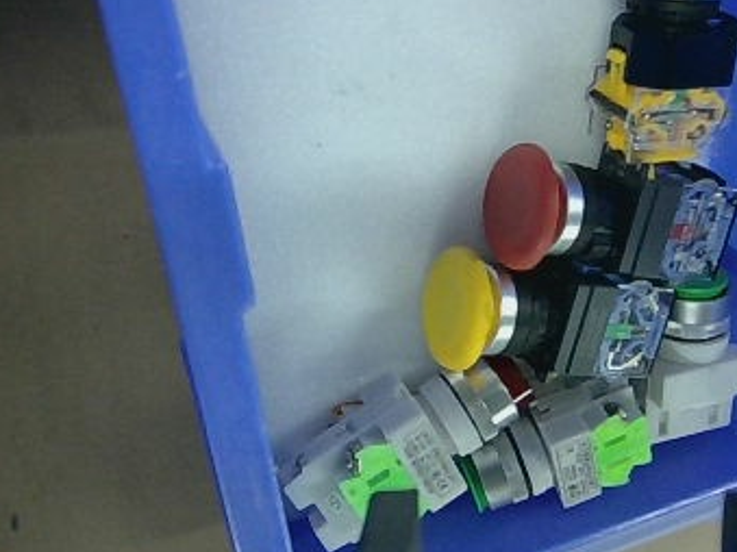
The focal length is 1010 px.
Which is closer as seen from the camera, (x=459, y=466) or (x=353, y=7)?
(x=353, y=7)

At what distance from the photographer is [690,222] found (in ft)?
1.06

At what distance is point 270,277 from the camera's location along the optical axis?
1.112 feet

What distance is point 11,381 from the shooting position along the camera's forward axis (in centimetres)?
32.7

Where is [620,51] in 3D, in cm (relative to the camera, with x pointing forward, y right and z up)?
(32.2, 8.3, 7.4)

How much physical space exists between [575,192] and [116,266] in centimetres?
14.5

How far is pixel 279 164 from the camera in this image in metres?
0.32

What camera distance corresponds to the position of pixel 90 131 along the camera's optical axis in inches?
11.96

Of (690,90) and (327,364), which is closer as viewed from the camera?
(690,90)

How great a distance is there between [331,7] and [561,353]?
133 mm

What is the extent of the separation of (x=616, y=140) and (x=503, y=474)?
122mm

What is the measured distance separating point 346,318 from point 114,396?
0.08m

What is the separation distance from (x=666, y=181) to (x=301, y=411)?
0.15 m

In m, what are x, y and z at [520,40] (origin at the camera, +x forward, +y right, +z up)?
(0.331, 0.051, 0.079)

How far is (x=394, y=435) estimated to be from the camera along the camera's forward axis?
33.9cm

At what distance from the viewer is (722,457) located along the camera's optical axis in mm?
373

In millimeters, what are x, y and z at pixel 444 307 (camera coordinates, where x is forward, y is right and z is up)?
(344, 26, -11)

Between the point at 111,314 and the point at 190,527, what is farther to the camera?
the point at 190,527

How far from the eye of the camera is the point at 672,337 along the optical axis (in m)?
0.36

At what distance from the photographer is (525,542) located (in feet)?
1.16

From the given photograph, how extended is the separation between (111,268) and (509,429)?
5.63 inches
